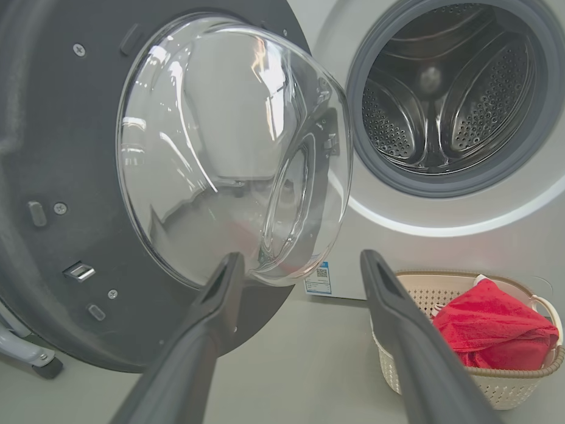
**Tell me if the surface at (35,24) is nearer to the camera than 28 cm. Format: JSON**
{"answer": true}

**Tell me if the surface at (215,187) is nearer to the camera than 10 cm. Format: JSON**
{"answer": false}

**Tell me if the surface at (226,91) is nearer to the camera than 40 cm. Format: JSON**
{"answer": true}

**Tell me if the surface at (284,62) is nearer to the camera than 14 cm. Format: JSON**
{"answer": false}

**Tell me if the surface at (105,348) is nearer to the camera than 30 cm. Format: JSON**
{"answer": true}

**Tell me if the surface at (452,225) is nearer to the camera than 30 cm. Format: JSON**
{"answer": false}

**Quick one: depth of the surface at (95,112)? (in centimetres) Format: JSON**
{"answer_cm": 19.0}

